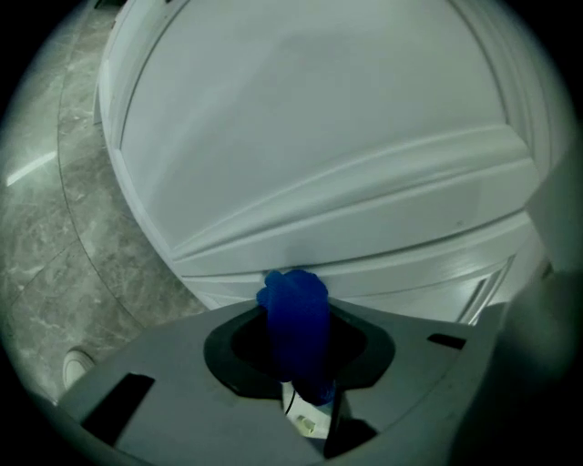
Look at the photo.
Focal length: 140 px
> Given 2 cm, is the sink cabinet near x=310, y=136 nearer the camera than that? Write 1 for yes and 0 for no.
0
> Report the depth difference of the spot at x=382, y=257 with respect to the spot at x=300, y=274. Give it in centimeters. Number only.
-2.1
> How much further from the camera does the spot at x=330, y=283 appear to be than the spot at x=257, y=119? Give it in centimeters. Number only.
3.4
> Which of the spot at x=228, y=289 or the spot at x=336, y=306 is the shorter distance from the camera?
spot at x=336, y=306
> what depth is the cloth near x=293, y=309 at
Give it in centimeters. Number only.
6.9
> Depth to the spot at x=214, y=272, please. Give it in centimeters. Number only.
13.2
